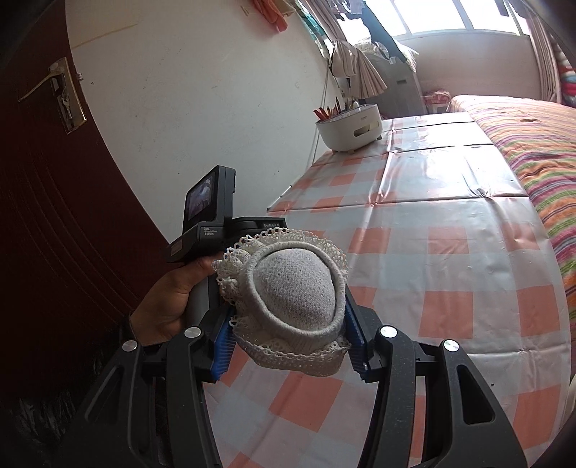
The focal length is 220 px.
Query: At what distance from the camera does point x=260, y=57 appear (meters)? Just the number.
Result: 0.764
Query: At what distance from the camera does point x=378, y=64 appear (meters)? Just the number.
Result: 1.334
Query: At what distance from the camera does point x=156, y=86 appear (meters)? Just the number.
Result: 0.458
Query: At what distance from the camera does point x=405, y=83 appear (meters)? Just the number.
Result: 1.394
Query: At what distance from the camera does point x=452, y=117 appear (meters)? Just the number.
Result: 0.580
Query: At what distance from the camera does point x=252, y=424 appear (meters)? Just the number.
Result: 0.156
